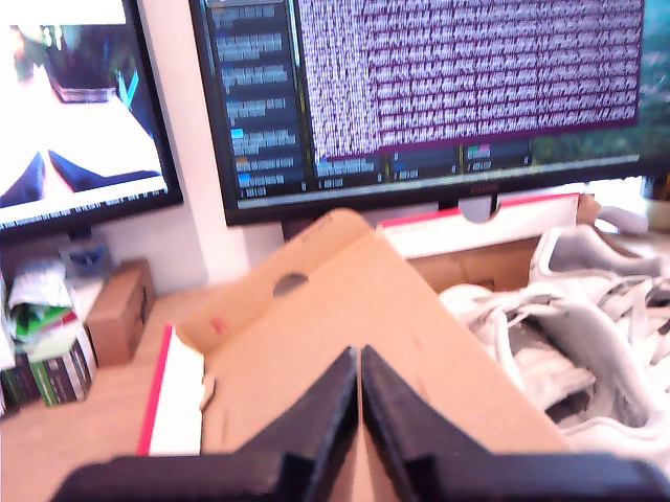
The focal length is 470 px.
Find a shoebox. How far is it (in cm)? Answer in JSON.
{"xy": [119, 313], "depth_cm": 44.5}
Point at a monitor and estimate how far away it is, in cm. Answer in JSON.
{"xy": [87, 156], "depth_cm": 46.0}
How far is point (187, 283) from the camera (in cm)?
60.7
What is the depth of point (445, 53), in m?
0.47
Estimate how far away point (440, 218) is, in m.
0.45
